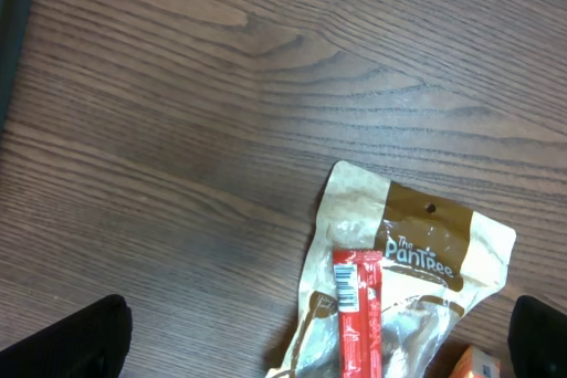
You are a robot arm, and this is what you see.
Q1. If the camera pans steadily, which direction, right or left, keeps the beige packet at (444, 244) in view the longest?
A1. Right.

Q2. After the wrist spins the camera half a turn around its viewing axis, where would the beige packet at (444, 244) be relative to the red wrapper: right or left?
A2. Left.

